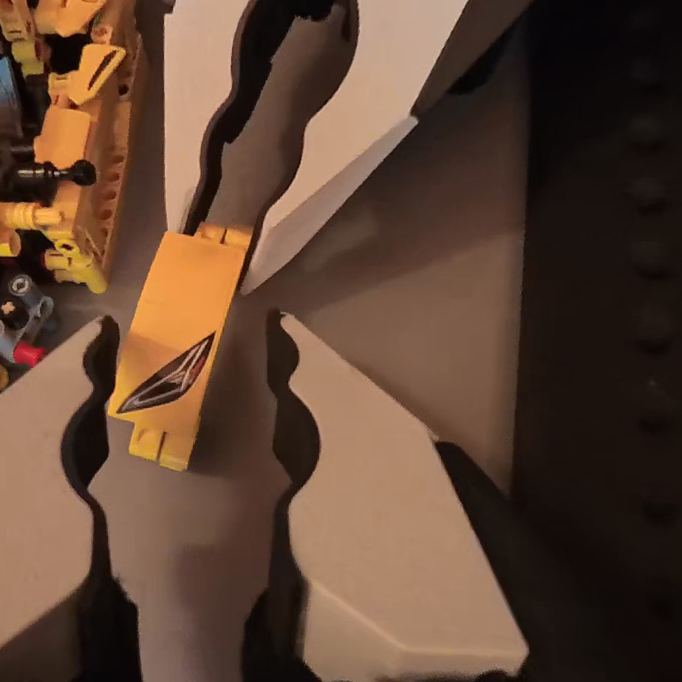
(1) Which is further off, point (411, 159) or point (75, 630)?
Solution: point (411, 159)
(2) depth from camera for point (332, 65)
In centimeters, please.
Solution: 24.1 cm
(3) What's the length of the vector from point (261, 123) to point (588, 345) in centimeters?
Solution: 13.4 cm
